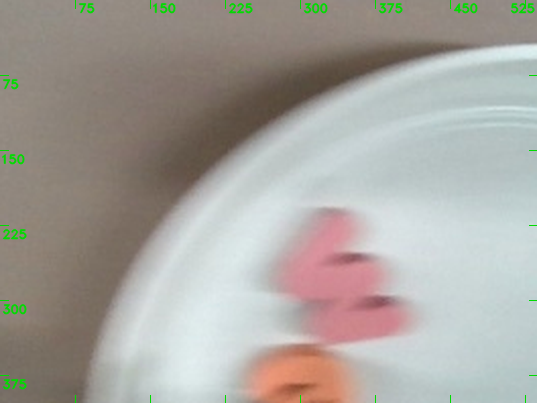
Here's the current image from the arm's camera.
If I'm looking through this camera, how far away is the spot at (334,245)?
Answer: Estimated at 19.5 cm.
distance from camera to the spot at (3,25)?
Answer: Looks like 18.1 cm.
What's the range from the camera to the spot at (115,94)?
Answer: Estimated at 18.7 cm.
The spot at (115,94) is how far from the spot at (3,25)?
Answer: About 2.9 cm.
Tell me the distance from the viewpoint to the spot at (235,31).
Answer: Estimated at 18.5 cm.
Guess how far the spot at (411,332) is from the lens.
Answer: Roughly 20.6 cm.
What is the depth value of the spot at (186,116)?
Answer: Close to 19.0 cm.
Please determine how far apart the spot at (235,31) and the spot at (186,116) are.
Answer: That's roughly 2.3 cm.
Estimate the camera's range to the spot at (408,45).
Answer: Close to 18.9 cm.
